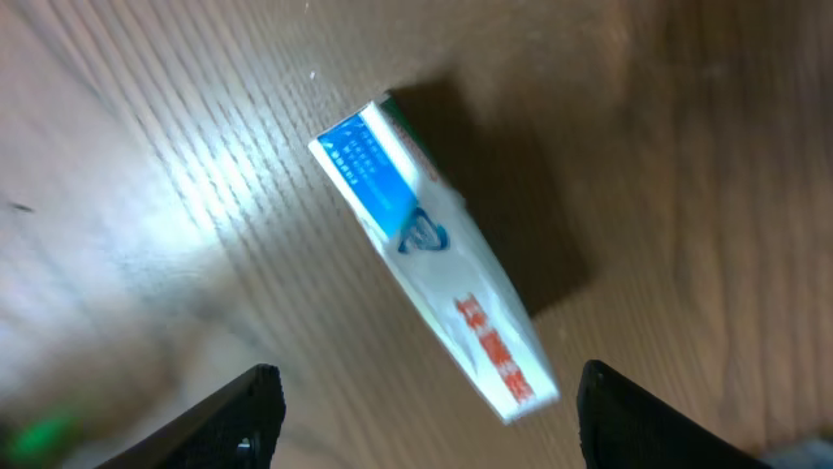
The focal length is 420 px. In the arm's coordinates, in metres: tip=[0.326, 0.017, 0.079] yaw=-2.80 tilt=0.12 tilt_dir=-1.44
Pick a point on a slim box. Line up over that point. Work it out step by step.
Slim box: at (423, 233)
Going straight down, the gripper lands at: (412, 294)
Gap right in the image ≈ 0.003 m
Gap up in the image ≈ 0.021 m
Image right, in the arm's axes = (cos(yaw), sin(yaw)) = (cos(-2.80), sin(-2.80)) = (-0.942, -0.335)
Image up, in the arm's axes = (-sin(yaw), cos(yaw)) = (0.335, -0.942)
Move = gap right · image right + gap up · image up = 0.003 · (-0.942, -0.335) + 0.021 · (0.335, -0.942) = (0.004, -0.021) m
New position = tip + move = (0.326, 0.017) + (0.004, -0.021) = (0.330, -0.004) m
Length of the move = √(0.004² + (-0.021)²) = 0.021 m
Lined up to begin with (within 0.02 m)? 0.021 ≥ 0.02, so no
